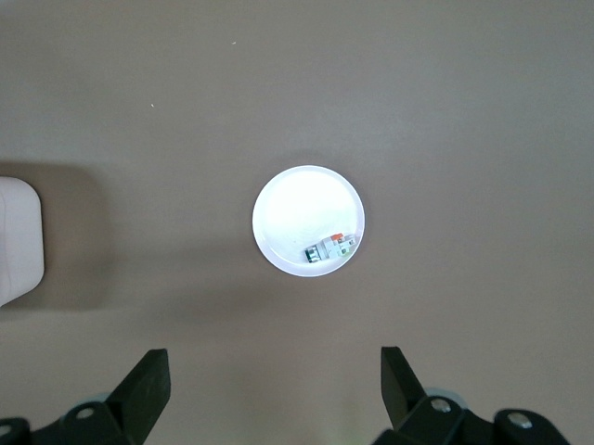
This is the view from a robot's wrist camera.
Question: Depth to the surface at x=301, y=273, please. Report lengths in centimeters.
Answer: 60.4 cm

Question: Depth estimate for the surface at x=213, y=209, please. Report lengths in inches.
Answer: 23.8 in

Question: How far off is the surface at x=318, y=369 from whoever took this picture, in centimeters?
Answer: 64.1 cm

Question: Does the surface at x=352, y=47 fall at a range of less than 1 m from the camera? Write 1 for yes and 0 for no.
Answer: 1

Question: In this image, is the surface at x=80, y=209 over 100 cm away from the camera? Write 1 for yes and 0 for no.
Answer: 0

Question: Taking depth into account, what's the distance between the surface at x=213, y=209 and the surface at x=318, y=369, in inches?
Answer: 13.4 in

